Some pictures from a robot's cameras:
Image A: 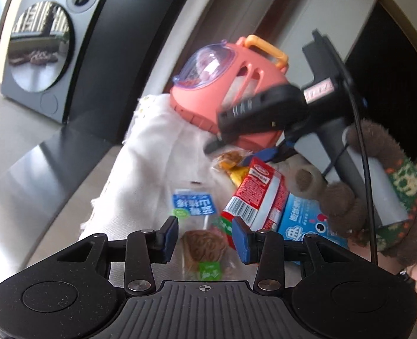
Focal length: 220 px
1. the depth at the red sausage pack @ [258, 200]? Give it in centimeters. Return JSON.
{"answer_cm": 23.3}
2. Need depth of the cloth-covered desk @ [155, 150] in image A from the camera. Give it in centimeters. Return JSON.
{"answer_cm": 25.4}
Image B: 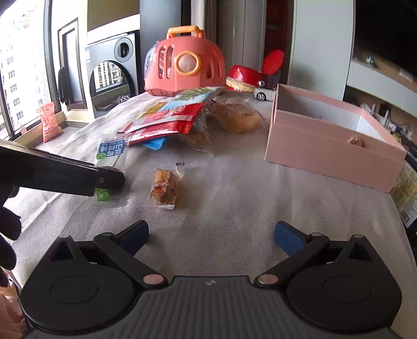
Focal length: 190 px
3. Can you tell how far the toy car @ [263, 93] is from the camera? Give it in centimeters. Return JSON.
{"answer_cm": 44.8}
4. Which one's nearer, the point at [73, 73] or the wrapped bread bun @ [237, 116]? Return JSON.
{"answer": "wrapped bread bun @ [237, 116]"}
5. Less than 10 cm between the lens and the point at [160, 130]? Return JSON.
{"answer": false}
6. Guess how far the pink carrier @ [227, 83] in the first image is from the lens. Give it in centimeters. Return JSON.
{"answer_cm": 32.1}
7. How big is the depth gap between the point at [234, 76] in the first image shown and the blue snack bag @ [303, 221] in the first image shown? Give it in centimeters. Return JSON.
{"answer_cm": 9.3}
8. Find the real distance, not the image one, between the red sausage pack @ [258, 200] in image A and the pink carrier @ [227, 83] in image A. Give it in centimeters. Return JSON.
{"answer_cm": 18.9}
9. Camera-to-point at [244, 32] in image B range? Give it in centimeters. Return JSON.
{"answer_cm": 100.3}
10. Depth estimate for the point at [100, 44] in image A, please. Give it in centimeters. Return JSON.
{"answer_cm": 84.6}
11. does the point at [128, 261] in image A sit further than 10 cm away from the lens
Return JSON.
{"answer": false}
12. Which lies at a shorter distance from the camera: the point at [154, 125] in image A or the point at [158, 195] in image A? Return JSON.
{"answer": "point at [158, 195] in image A"}
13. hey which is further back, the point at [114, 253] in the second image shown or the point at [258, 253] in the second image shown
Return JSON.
{"answer": "point at [258, 253] in the second image shown"}
